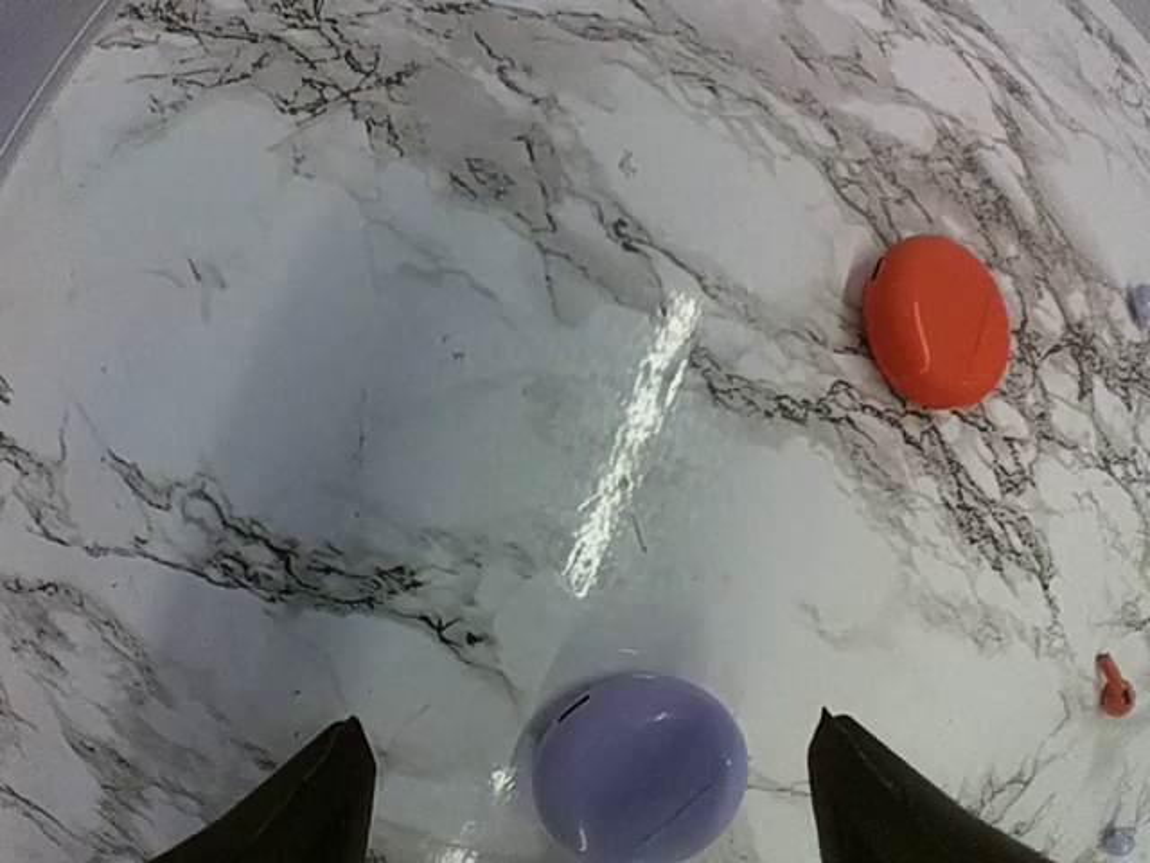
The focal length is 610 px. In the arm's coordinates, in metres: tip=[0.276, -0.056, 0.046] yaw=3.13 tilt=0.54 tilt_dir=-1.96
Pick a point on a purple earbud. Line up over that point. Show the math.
Purple earbud: pixel (640, 756)
Where the gripper would land: (555, 687)
Offset right in the image ≈ 0.016 m
Offset up in the image ≈ -0.014 m
Image right, in the arm's axes = (cos(yaw), sin(yaw)) = (cos(3.13), sin(3.13)) = (-1.000, 0.012)
Image up, in the arm's axes = (-sin(yaw), cos(yaw)) = (-0.012, -1.000)
Move = offset right × image right + offset up × image up = 0.016 × (-1.000, 0.012) + (-0.014) × (-0.012, -1.000) = (-0.016, 0.014) m
Goal = tip + move = (0.276, -0.056) + (-0.016, 0.014) = (0.260, -0.042) m
Distance to move = √((-0.016)² + 0.014²) = 0.021 m
Already lined up (within 0.02 m)? 0.021 ≥ 0.02, so no
